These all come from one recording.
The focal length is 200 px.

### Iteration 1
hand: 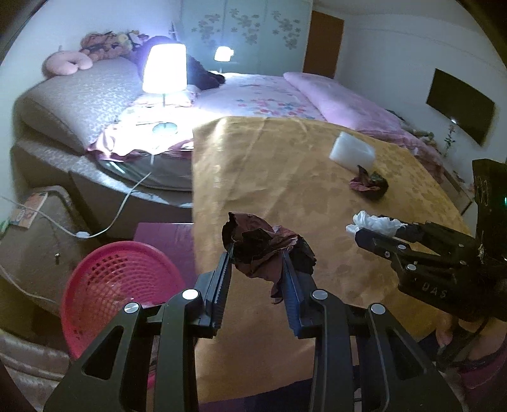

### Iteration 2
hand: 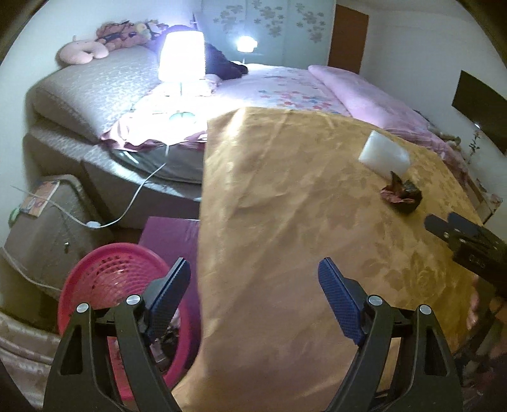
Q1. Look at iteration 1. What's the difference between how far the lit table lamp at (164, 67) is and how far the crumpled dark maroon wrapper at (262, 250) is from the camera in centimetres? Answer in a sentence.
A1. I'd say 37.3 cm.

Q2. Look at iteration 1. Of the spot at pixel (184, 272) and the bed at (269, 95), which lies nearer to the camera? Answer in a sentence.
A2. The spot at pixel (184, 272) is nearer the lens.

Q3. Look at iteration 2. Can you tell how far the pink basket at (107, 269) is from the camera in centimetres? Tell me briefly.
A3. Roughly 22.5 cm from the viewpoint.

